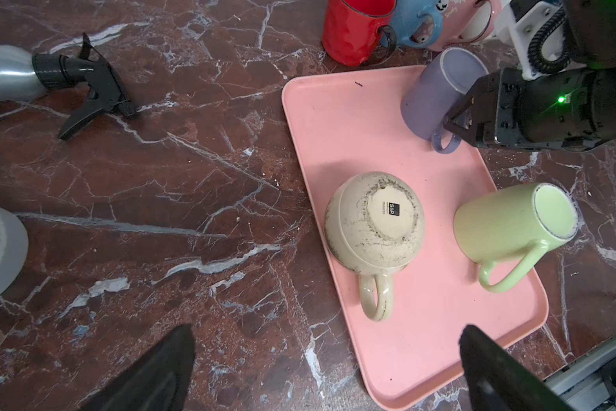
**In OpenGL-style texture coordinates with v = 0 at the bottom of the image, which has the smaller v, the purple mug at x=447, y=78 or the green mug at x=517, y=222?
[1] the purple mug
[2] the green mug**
[2] the green mug

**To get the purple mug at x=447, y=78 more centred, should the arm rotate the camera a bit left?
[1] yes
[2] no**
[2] no

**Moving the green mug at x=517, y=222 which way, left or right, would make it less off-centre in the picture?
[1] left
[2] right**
[1] left

